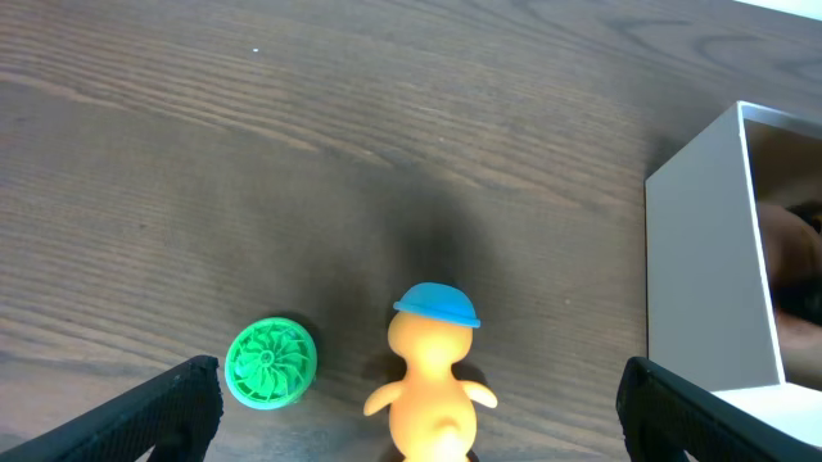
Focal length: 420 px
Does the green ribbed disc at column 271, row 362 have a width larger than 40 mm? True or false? true
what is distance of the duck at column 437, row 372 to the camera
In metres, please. I'd say 0.240 m.
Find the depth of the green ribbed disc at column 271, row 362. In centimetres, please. Roughly 24.1 cm.
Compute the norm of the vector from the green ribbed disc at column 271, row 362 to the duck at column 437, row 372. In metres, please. ~0.096 m
